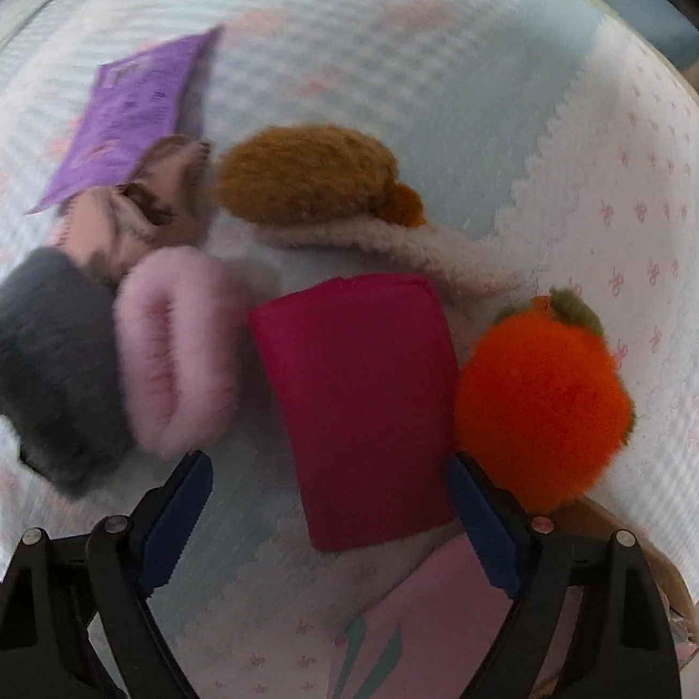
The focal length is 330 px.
Prompt: Sliding the pink pouch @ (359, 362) toward the orange pompom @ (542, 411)? Push it right or left, as the camera sees it? Return JSON.
Response: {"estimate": "right"}

Prompt: In the camera view, does sliding the pink furry scrunchie away from the pink pouch mean moving it right or left? Return JSON.
Response: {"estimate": "left"}

Prompt: If the photo were rotated a quarter turn clockwise, would the orange pompom end up nearer the top or bottom? Return JSON.
Response: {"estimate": "bottom"}

